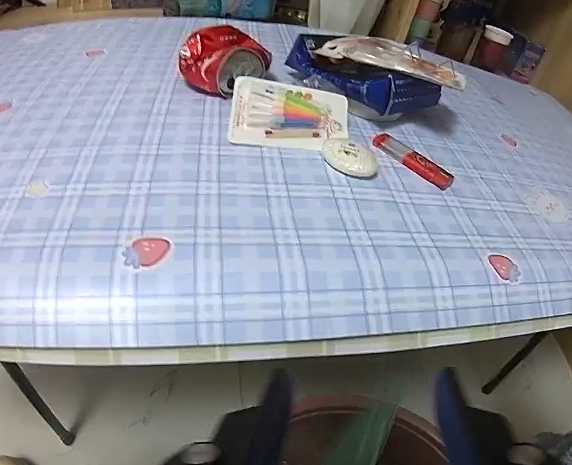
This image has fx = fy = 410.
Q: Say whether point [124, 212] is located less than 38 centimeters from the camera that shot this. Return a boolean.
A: true
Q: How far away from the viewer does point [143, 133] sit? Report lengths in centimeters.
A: 33.6 centimeters
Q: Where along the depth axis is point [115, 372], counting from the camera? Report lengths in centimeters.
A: 67.1 centimeters
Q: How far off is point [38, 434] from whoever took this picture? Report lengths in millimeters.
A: 552 millimeters
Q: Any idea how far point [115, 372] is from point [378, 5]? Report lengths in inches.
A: 32.6 inches
